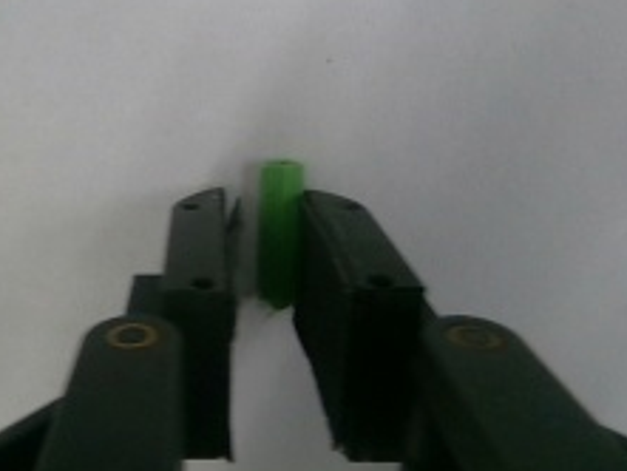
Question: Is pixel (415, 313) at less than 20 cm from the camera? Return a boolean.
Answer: True

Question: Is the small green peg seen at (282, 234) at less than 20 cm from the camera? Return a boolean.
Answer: True

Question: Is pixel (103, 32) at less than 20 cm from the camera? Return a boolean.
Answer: True

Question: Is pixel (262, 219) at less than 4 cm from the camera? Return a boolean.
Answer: False

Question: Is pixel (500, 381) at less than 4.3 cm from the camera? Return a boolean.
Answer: False

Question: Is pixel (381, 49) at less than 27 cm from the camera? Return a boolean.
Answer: True

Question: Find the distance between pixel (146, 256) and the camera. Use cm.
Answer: About 10.8 cm.

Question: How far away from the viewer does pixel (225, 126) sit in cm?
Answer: About 10.5 cm.

